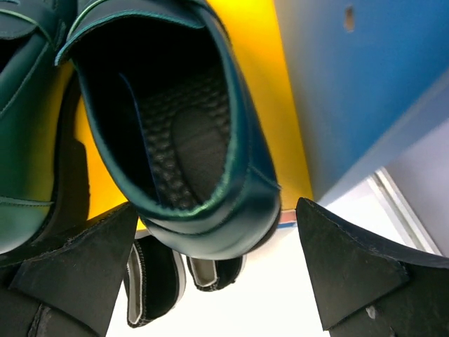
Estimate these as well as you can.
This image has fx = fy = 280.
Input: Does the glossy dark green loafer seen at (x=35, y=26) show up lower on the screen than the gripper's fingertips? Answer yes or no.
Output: No.
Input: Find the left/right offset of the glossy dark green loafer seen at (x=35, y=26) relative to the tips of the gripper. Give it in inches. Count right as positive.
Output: -4.9
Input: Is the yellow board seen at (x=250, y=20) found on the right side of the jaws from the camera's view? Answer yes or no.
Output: Yes.
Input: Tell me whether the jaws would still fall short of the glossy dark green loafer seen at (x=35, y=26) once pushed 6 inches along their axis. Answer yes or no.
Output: No.
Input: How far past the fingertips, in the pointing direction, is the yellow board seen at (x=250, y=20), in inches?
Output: 6.3
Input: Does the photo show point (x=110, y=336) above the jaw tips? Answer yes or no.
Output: No.
